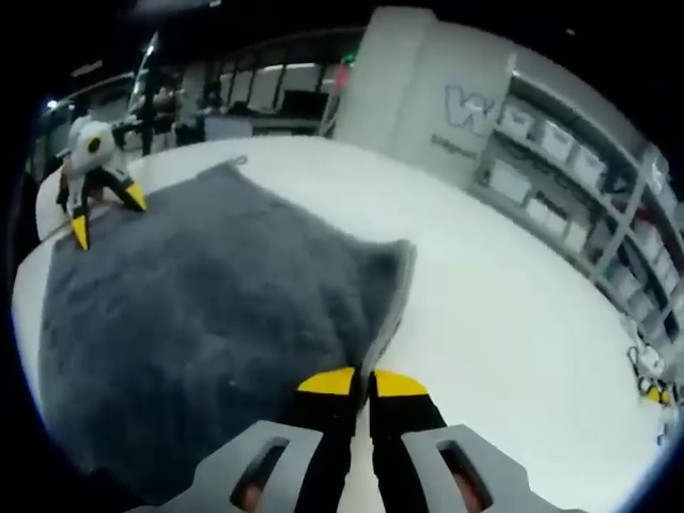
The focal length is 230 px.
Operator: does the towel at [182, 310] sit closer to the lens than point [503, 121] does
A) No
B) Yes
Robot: B)
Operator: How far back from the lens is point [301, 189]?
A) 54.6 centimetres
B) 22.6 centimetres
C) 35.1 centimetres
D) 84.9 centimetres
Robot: C)
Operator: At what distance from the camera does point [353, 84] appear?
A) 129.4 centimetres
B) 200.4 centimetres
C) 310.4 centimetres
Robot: B)
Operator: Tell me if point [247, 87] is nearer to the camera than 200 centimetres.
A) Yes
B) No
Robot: B)
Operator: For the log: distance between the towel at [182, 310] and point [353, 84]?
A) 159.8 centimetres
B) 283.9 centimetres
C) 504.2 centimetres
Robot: B)
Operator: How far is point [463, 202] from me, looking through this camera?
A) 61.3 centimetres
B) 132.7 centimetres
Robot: A)
